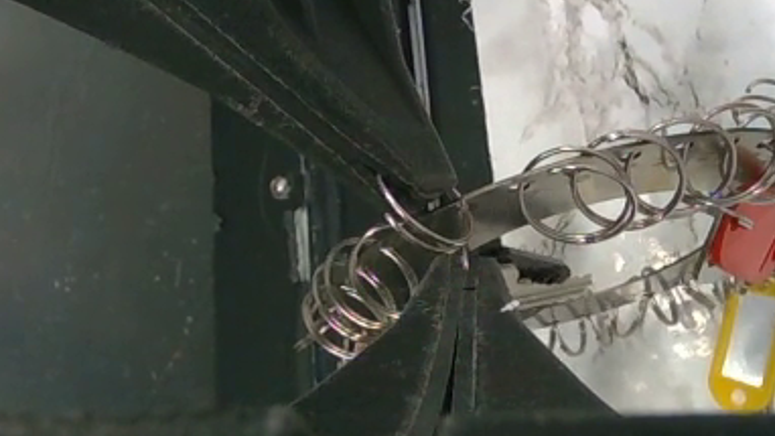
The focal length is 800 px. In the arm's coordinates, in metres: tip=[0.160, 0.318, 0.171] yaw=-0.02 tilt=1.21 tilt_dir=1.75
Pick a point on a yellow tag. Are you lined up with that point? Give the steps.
Yellow tag: pixel (753, 345)
Spot straight below the gripper: (689, 338)
Error right in the image ≈ 0.022 m
Error up in the image ≈ -0.004 m
Image right, in the arm's axes = (cos(yaw), sin(yaw)) = (cos(-0.02), sin(-0.02)) = (1.000, -0.020)
Image up, in the arm's axes = (-sin(yaw), cos(yaw)) = (0.020, 1.000)
Move = error right * image right + error up * image up = 0.022 * (1.000, -0.020) + (-0.004) * (0.020, 1.000) = (0.022, -0.004) m
Target = tip + move = (0.160, 0.318) + (0.022, -0.004) = (0.182, 0.314) m
Distance to move = sqrt(0.022^2 + (-0.004)^2) = 0.022 m
Lined up (within 0.02 m)? 0.022 >= 0.02, so no
